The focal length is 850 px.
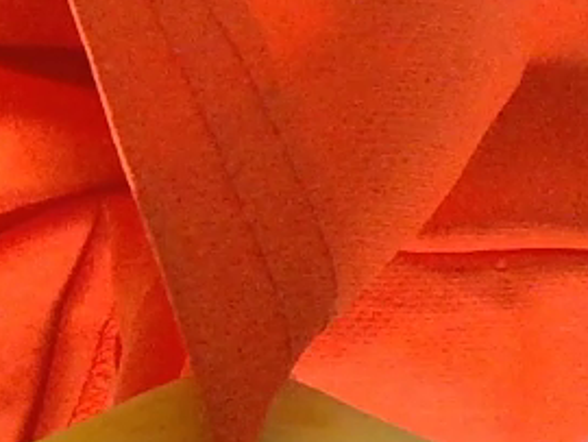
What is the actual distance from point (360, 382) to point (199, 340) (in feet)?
0.38

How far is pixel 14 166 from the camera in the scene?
164mm

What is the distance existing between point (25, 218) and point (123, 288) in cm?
2.5

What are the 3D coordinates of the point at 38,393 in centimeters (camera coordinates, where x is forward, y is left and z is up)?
(18.6, 5.6, -3.7)

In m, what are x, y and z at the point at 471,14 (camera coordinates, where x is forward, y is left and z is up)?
(0.182, -0.038, 0.045)

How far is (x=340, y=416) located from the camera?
8.3cm

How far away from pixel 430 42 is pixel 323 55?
0.03 m

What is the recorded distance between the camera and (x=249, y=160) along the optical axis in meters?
0.12

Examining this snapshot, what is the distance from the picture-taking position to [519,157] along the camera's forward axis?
0.22 metres

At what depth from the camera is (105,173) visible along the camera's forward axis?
17.3 cm

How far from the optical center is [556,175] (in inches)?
8.95

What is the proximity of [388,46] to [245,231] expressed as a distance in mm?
70

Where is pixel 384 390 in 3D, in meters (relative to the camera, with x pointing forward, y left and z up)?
(0.205, -0.020, -0.038)

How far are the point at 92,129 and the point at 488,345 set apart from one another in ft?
0.35

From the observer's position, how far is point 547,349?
22.2 centimetres

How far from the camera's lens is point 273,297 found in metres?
0.10

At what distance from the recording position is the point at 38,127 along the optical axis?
16.3cm
